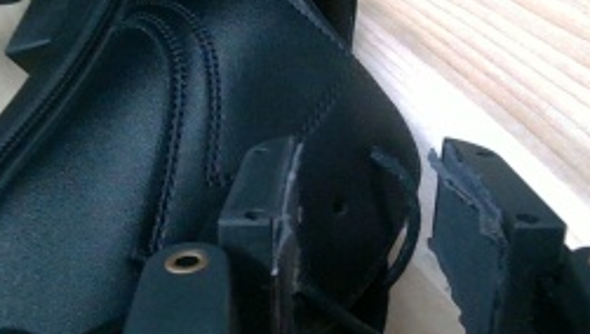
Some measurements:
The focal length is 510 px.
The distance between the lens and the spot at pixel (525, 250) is 7.4cm.
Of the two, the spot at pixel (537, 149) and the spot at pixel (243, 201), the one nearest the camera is the spot at pixel (243, 201).
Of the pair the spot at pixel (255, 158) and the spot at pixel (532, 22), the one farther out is the spot at pixel (532, 22).
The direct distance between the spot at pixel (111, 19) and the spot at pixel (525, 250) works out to 11.1cm.
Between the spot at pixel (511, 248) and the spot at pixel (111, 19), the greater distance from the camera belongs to the spot at pixel (111, 19).
